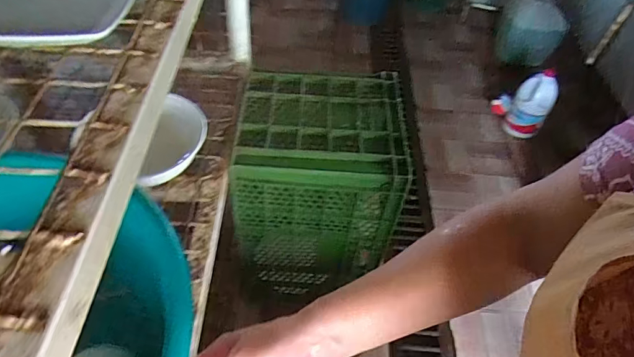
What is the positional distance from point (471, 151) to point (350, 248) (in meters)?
0.906

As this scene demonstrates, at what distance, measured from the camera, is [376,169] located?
85.9 centimetres

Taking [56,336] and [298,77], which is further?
[298,77]

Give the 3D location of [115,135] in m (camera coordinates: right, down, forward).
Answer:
(-0.165, -0.035, 0.351)

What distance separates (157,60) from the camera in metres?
0.423

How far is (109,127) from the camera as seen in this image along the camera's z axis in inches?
14.05

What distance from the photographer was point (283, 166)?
0.858 metres

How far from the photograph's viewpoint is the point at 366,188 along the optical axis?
87.2cm

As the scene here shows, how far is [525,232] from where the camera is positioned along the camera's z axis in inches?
14.40

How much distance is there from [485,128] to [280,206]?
48.23 inches

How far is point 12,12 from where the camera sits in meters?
0.471

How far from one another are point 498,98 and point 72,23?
5.381ft

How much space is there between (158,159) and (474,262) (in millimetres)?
699

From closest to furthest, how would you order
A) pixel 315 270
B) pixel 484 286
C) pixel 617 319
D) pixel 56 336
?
1. pixel 617 319
2. pixel 56 336
3. pixel 484 286
4. pixel 315 270

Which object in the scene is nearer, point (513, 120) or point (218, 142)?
point (218, 142)

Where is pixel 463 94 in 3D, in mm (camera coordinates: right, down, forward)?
(627, -358, 1832)

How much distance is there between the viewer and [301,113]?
0.940m

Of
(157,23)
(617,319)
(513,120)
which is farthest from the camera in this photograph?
(513,120)

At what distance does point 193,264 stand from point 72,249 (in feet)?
1.455

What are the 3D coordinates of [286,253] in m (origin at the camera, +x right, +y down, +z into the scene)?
(-0.077, 0.190, 1.095)

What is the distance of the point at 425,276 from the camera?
1.235ft

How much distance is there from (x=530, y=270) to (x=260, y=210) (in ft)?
2.154

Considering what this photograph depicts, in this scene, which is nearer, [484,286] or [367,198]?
[484,286]
